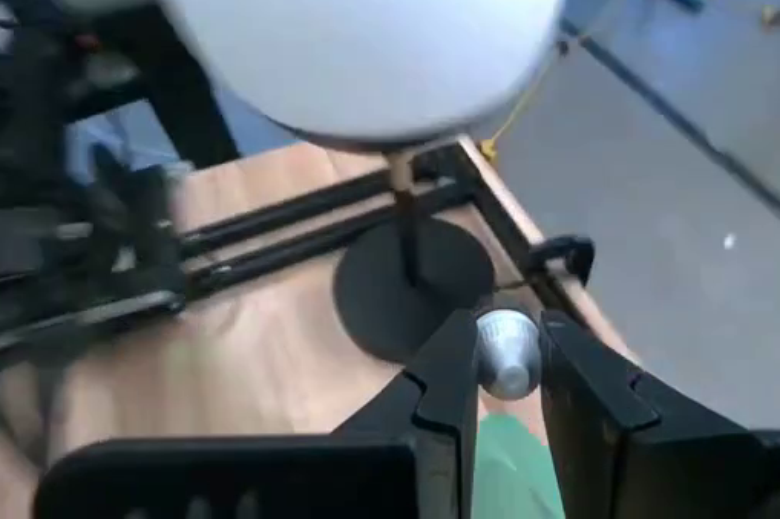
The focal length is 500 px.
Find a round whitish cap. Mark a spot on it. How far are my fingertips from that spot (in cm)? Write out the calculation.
Where the fingertips would meet: pixel (509, 330), depth ~ 10.9 cm
Round whitish cap: pixel (506, 374), depth ~ 9.8 cm
Forward = object depth - fingertip depth = 9.8 - 10.9 = -1.1 cm
Right of the fingertips ~ -0.2 cm
Down from the fingertips ~ 0.7 cm
Total distance = sqrt(forward**2 + right**2 + down**2) = sqrt((-1.1)**2 + (-0.2)**2 + 0.7**2) = 1.3 cm
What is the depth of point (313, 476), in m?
0.035
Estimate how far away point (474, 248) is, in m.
0.486
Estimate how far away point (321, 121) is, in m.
0.245
